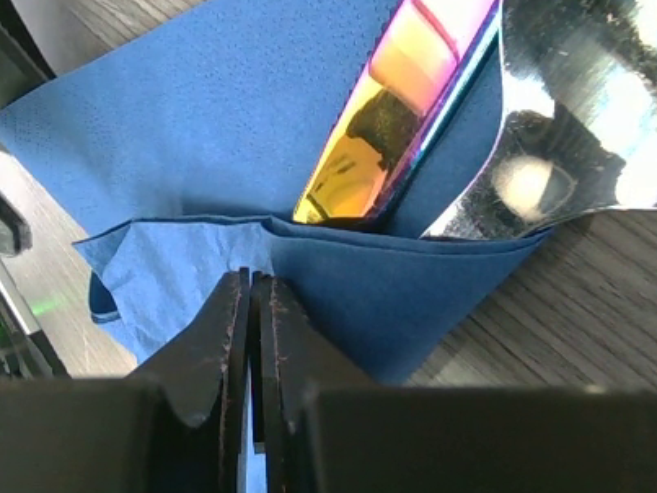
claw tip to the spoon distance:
3.9 inches
